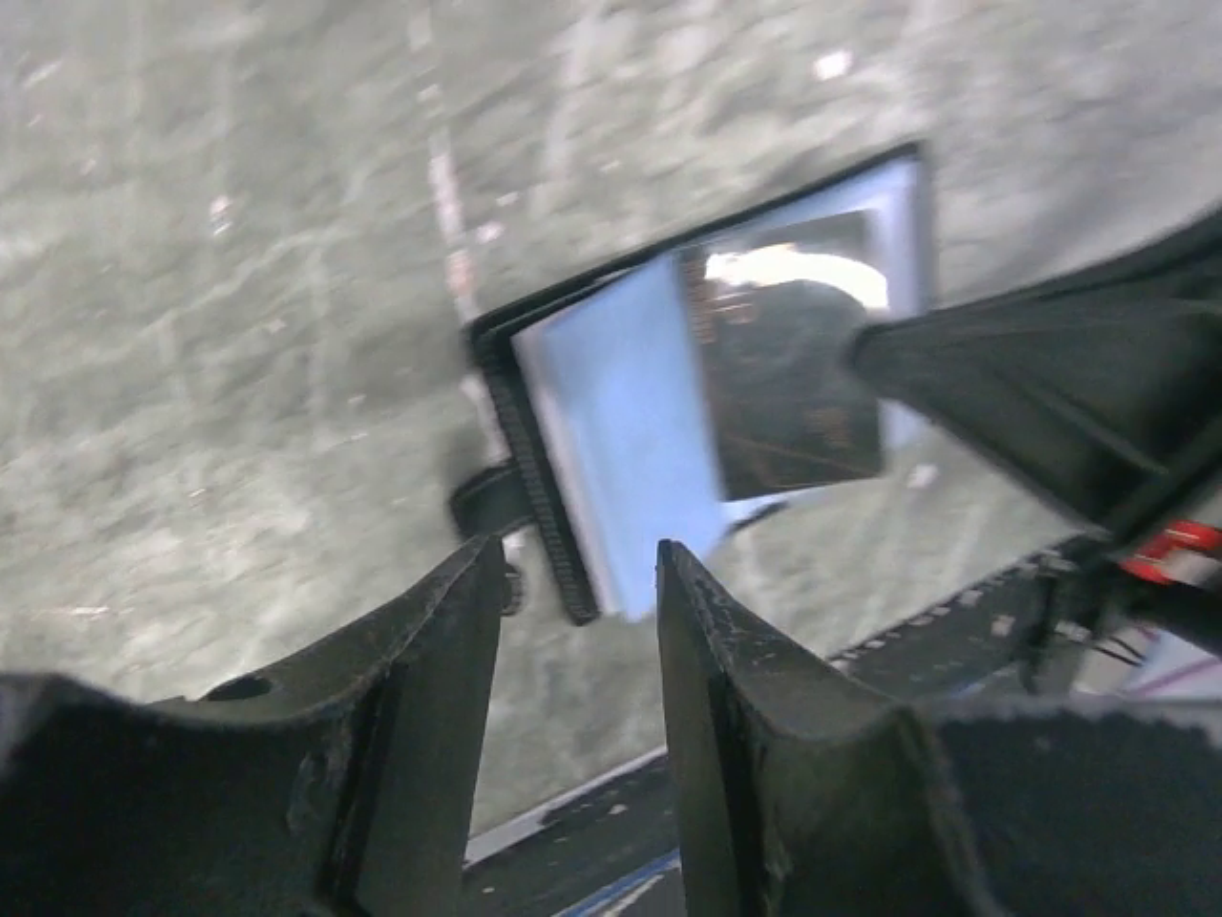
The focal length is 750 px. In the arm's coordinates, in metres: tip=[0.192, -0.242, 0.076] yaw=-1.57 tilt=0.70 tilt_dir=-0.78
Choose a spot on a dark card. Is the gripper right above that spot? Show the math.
Dark card: at (778, 297)
Going straight down, the gripper lands at: (492, 450)
Error right in the image: about 0.085 m
Error up in the image: about 0.035 m
Image right, in the arm's axes = (cos(yaw), sin(yaw)) = (cos(-1.57), sin(-1.57)) = (0.001, -1.000)
Image up, in the arm's axes = (-sin(yaw), cos(yaw)) = (1.000, 0.001)
Move = error right * image right + error up * image up = 0.085 * (0.001, -1.000) + 0.035 * (1.000, 0.001) = (0.035, -0.085) m
Target = tip + move = (0.192, -0.242) + (0.035, -0.085) = (0.227, -0.327) m
Distance to move = sqrt(0.035^2 + (-0.085)^2) = 0.092 m
Lined up (within 0.02 m)? 0.092 >= 0.02, so no
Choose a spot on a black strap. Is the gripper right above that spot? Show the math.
Black strap: at (489, 505)
Going straight down, the gripper lands at: (492, 450)
Error right in the image: about -0.003 m
Error up in the image: about -0.015 m
Image right, in the arm's axes = (cos(yaw), sin(yaw)) = (cos(-1.57), sin(-1.57)) = (0.001, -1.000)
Image up, in the arm's axes = (-sin(yaw), cos(yaw)) = (1.000, 0.001)
Move = error right * image right + error up * image up = -0.003 * (0.001, -1.000) + (-0.015) * (1.000, 0.001) = (-0.015, 0.003) m
Target = tip + move = (0.192, -0.242) + (-0.015, 0.003) = (0.177, -0.239) m
Distance to move = sqrt((-0.015)^2 + 0.003^2) = 0.015 m
Lined up (within 0.02 m)? 0.015 < 0.02, so yes
